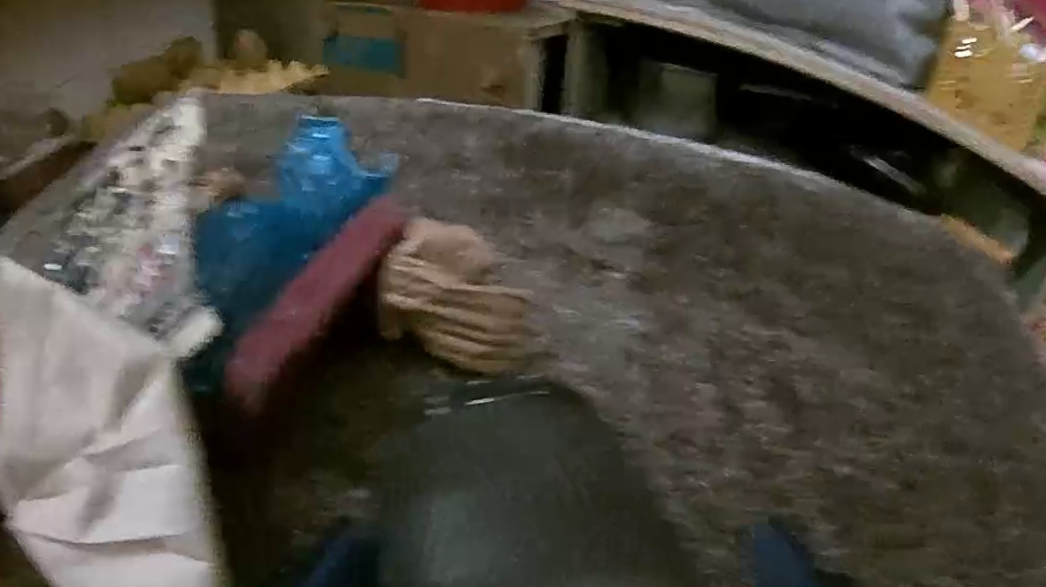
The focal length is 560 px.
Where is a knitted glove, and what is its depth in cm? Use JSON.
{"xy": [455, 303], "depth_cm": 16.6}
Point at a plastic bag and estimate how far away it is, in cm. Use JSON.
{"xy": [302, 200], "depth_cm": 16.6}
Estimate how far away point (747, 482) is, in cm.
17.0
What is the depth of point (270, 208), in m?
0.160
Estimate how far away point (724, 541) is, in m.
0.154
